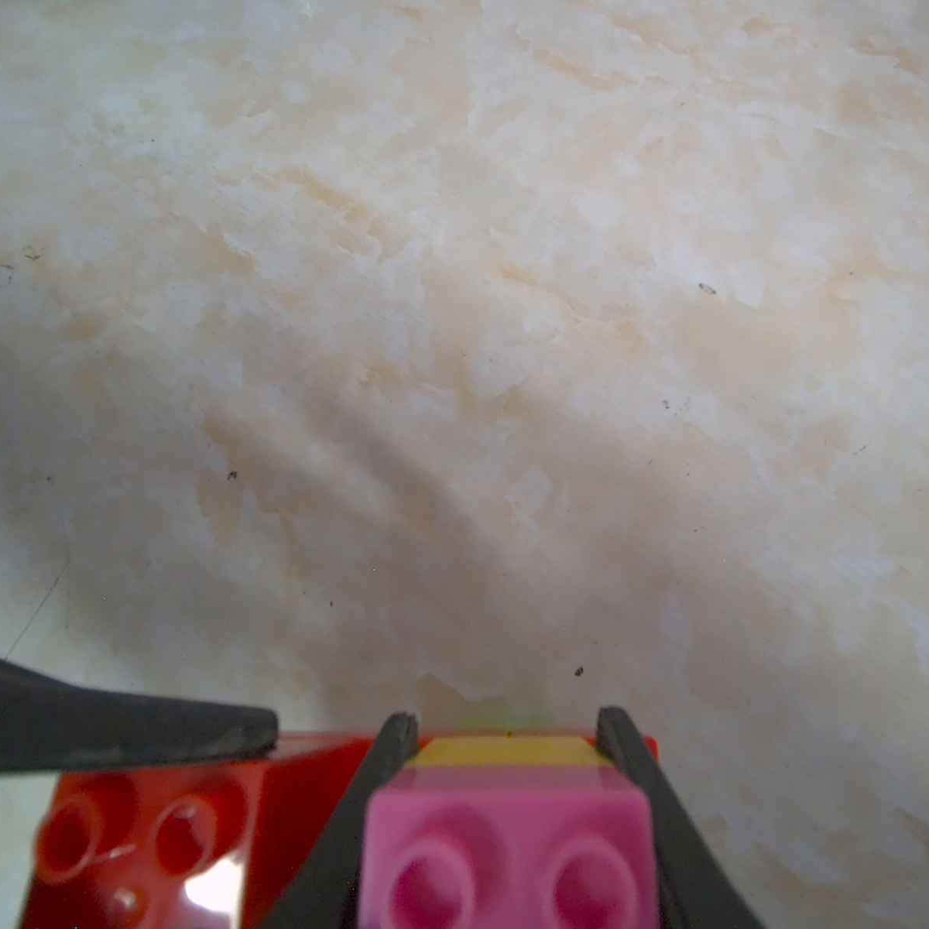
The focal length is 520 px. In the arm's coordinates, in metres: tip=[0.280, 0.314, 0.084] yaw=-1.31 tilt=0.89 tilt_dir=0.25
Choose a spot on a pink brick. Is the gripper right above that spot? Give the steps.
Pink brick: at (509, 853)
Where the gripper would land: (512, 744)
Error right in the image ~ -0.001 m
Error up in the image ~ -0.007 m
Image right, in the arm's axes = (cos(yaw), sin(yaw)) = (cos(-1.31), sin(-1.31)) = (0.258, -0.966)
Image up, in the arm's axes = (-sin(yaw), cos(yaw)) = (0.966, 0.258)
Move = error right * image right + error up * image up = -0.001 * (0.258, -0.966) + (-0.007) * (0.966, 0.258) = (-0.007, -0.001) m
Target = tip + move = (0.280, 0.314) + (-0.007, -0.001) = (0.273, 0.313) m
Length of the move = sqrt((-0.007)**2 + (-0.001)**2) = 0.007 m
Lined up (within 0.02 m)? 0.007 < 0.02, so yes
